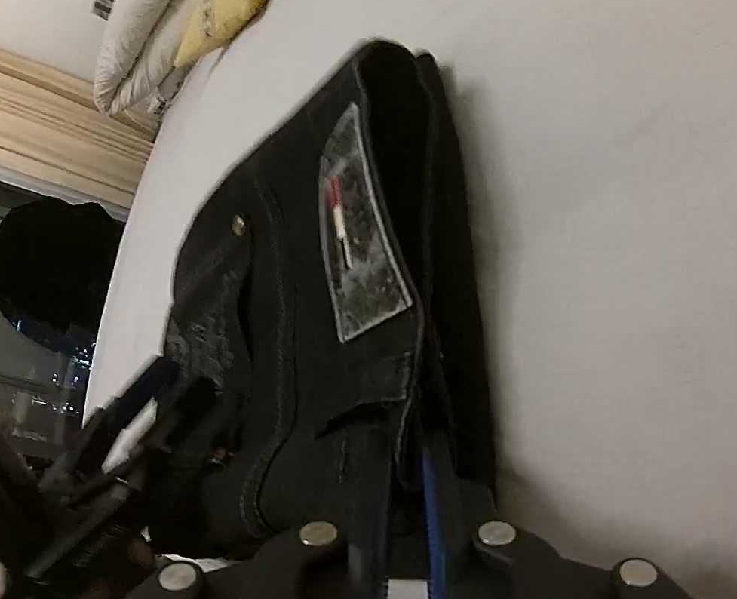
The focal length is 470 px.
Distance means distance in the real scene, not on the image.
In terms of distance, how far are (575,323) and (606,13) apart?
15.6cm

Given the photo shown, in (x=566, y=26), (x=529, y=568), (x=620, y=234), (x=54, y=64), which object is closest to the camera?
(x=529, y=568)

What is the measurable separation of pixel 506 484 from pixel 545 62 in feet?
0.64

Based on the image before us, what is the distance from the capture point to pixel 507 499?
0.15 m

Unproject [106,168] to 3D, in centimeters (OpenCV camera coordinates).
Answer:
(-152.1, -76.8, 232.2)

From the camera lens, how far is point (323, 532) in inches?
3.22

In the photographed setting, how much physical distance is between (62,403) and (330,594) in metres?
2.96

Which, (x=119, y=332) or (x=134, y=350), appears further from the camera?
(x=119, y=332)

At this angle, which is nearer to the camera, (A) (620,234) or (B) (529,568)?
(B) (529,568)

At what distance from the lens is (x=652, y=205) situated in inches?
5.46

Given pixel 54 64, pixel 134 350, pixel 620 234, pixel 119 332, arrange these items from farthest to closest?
1. pixel 54 64
2. pixel 119 332
3. pixel 134 350
4. pixel 620 234

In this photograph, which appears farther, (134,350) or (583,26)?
(134,350)

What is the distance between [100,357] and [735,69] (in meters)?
1.28

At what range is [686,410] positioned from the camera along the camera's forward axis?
0.11m

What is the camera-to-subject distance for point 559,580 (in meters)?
0.06

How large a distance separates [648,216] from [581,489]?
95 millimetres

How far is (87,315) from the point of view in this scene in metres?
1.93

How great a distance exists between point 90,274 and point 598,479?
7.354 ft

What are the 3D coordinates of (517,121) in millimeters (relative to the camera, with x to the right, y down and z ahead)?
(69, -85, 201)

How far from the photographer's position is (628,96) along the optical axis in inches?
6.14

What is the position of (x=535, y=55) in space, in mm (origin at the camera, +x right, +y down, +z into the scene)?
(83, -126, 203)

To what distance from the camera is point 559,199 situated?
17.1 centimetres

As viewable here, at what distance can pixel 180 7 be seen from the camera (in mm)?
1353
